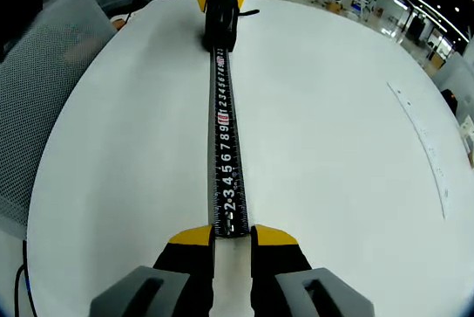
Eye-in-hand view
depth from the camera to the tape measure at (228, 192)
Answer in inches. From the lens, the tape measure at (228, 192) is about 5.2 in away.
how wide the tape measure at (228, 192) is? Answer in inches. The tape measure at (228, 192) is approximately 1.0 in in width.
